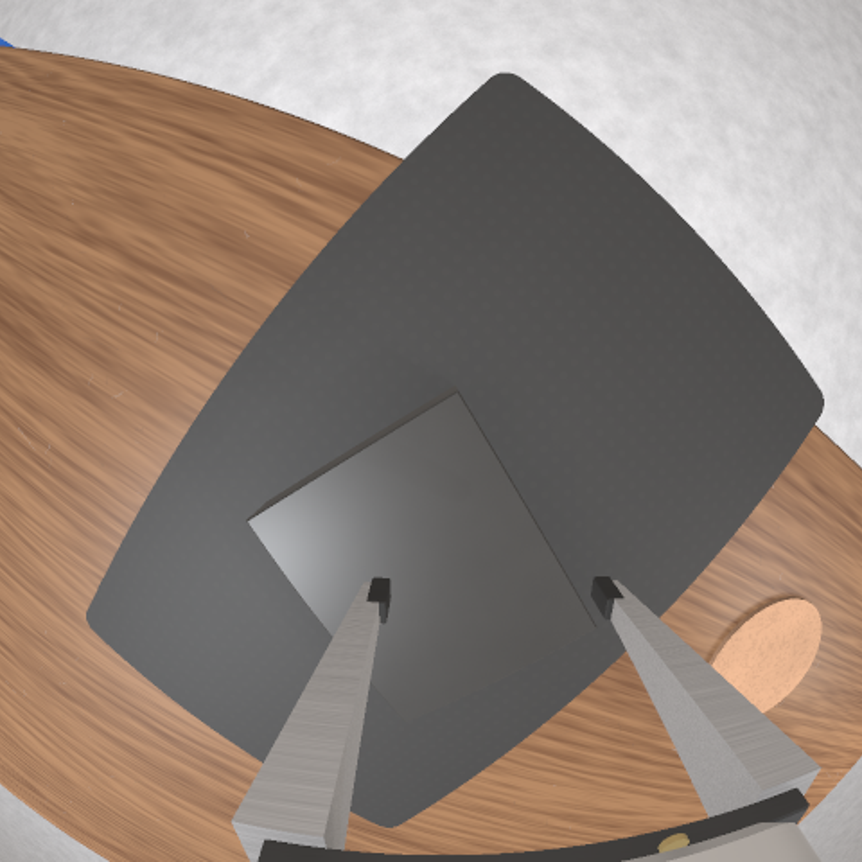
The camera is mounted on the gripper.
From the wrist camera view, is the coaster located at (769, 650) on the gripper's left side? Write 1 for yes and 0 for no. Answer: 0
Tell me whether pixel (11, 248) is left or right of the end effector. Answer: left
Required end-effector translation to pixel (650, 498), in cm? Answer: right 9.2 cm, up 0.6 cm, forward 7.7 cm
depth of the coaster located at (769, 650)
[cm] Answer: 25.3 cm
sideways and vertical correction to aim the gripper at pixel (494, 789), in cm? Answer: right 1.9 cm, down 20.7 cm
